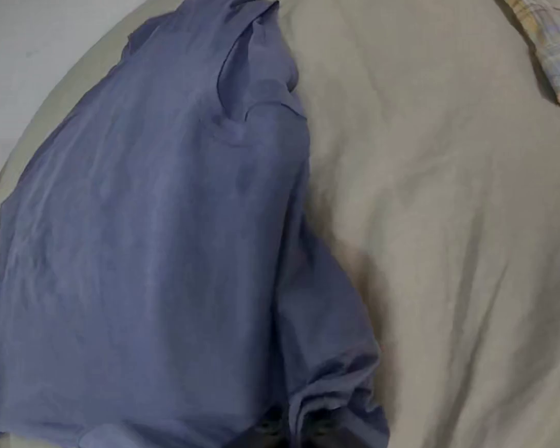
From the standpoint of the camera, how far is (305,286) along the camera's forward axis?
0.400 feet

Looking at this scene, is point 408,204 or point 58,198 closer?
point 408,204

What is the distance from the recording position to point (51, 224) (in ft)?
0.863

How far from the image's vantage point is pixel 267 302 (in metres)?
0.126

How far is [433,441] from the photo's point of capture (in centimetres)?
7.9

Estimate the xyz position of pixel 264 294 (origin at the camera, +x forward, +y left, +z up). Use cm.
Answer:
(12.8, 0.7, -3.1)

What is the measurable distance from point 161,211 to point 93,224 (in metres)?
0.095

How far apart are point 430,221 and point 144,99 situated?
0.277m

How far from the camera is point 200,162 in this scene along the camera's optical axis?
17.9 centimetres

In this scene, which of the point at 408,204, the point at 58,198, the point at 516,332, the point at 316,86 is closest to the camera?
the point at 516,332

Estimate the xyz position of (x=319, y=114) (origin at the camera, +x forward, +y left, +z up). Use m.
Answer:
(0.165, -0.022, 0.065)

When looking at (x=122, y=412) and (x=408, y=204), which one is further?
(x=122, y=412)

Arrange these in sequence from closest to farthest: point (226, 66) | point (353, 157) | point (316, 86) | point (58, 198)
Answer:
point (353, 157)
point (316, 86)
point (226, 66)
point (58, 198)

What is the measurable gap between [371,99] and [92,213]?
23.3cm

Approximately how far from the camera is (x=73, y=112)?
1.271ft

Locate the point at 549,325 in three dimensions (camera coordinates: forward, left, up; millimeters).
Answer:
(77, -106, -33)

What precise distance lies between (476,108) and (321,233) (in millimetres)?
111

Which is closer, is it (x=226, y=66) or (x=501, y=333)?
(x=501, y=333)

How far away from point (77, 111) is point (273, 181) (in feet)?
1.386

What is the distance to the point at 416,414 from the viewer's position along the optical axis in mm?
87

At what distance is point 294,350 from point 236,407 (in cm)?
4.3

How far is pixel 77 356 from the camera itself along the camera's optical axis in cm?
17.8

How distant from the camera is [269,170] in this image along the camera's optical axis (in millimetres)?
149
